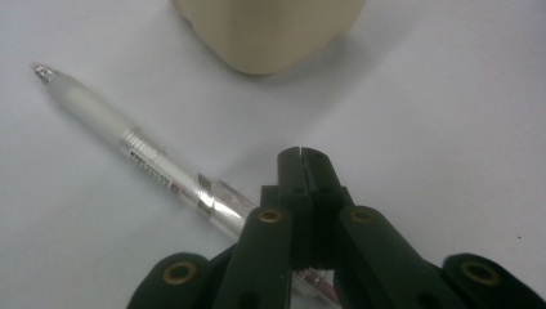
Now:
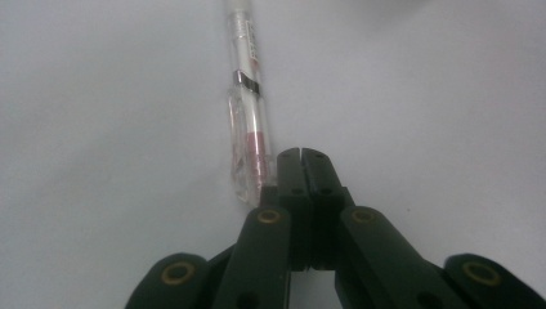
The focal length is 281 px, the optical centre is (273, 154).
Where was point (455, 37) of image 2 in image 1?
[363, 157]
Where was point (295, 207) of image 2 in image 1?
on the gripper
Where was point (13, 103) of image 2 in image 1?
out of view
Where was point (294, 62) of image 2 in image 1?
[142, 213]
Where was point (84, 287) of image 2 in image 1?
out of view
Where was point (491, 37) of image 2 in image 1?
[407, 153]
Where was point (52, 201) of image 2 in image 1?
out of view
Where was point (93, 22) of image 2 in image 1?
out of view
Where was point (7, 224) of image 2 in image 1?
out of view
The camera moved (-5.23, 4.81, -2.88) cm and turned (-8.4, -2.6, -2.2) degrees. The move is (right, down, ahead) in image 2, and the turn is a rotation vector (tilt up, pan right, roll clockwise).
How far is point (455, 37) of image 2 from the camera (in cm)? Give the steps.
In image 1: (363, 157)
Lens distortion: small
Without the rotation = (363, 157) rotated by (8.4, 2.6, 2.2) degrees = (379, 119)
Shift in y = 119 - 37 = 82 px
Pixels from centre = 119 - 154 = -35 px
Depth = (focal length * move down - pixels from centre * move ahead) / shift = (281 * 4.81 - (-35) * (-2.88)) / 82 = (1351.61 - 100.8) / 82 = 1250.81 / 82 = 15.3 cm
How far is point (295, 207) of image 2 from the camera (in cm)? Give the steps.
In image 1: it moves with the camera, so can't triangulate
Estimated depth ≈ 7.2 cm
